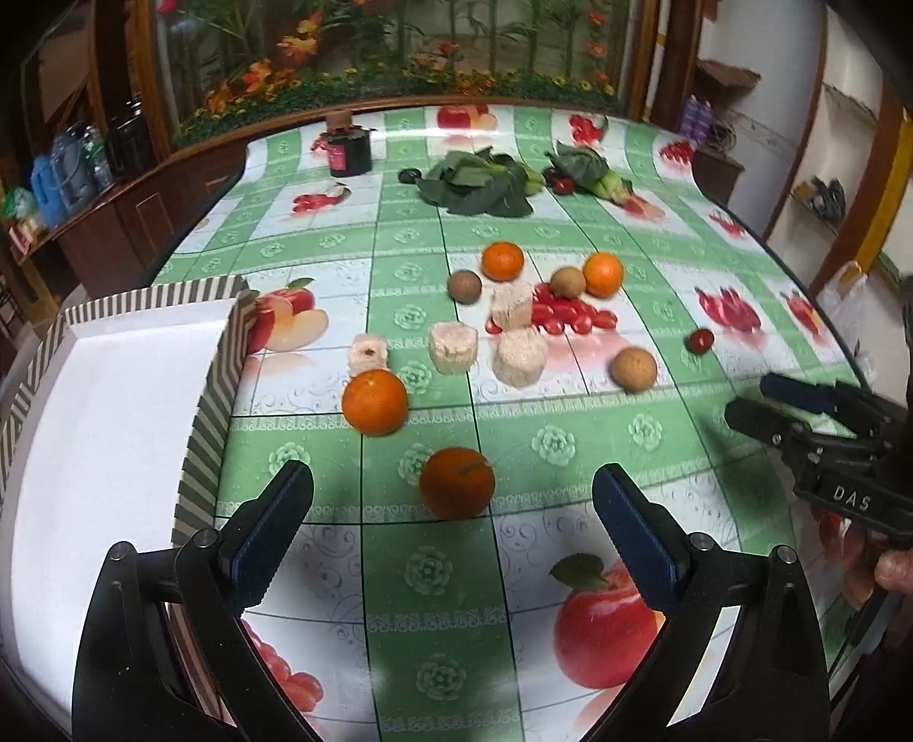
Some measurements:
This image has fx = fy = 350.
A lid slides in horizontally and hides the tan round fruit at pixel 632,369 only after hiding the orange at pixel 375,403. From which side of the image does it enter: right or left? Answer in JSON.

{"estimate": "left"}

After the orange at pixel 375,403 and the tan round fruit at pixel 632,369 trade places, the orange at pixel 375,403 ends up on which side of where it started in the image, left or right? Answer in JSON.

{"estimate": "right"}

